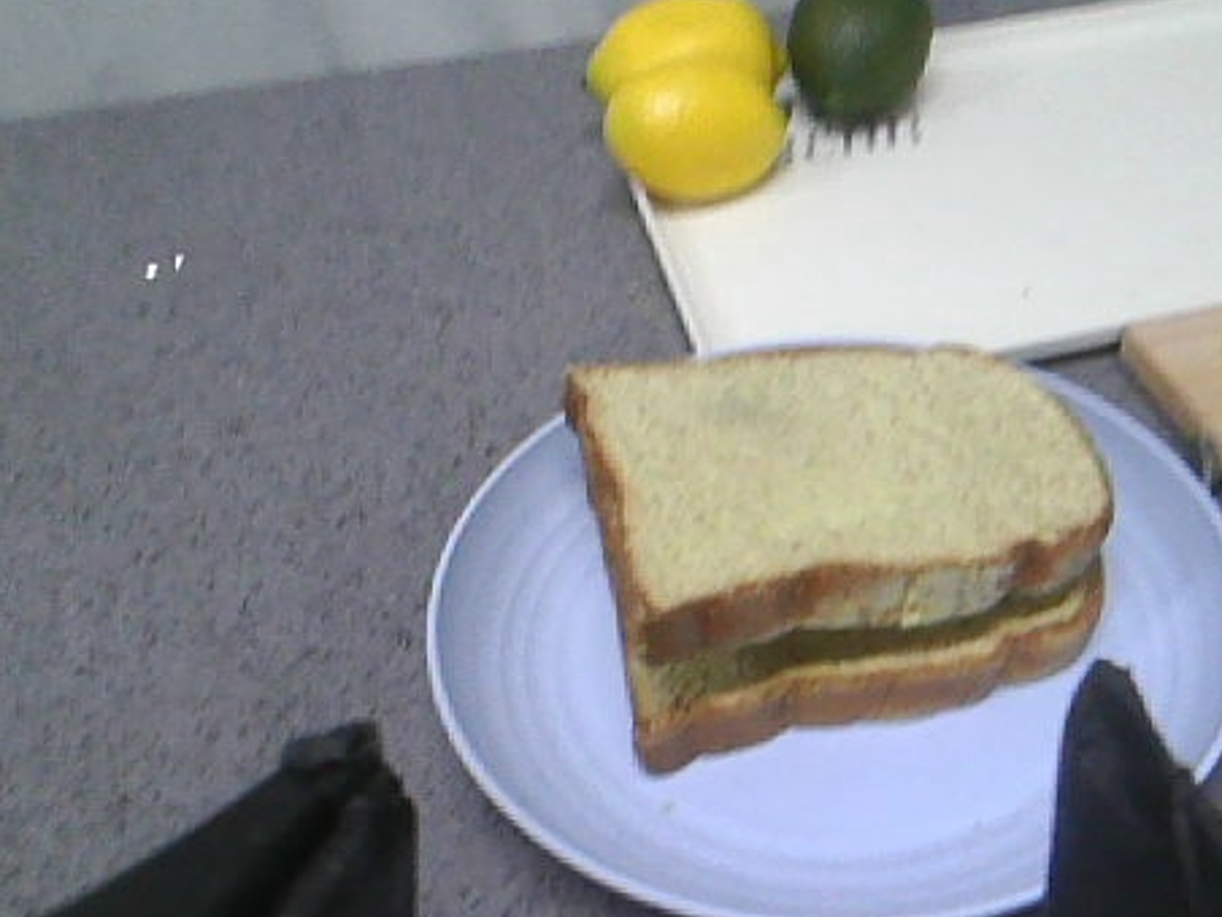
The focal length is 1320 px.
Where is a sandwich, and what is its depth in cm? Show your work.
Location: (844, 545)
Edges: (609, 572), (1104, 468)
Span in pixels = √((1104 − 609)² + (572 − 468)²) = 506 px
True span ≈ 14.0 cm
Distance = focal length × true span / span in pixels = 1320 × 14.0 / 506 = 36.5 cm
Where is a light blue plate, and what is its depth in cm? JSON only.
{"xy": [544, 726], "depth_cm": 36.2}
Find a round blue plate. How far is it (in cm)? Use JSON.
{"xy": [528, 674], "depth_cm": 37.5}
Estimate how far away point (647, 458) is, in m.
0.360
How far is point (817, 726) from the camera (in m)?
0.362
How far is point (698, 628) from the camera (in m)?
0.319
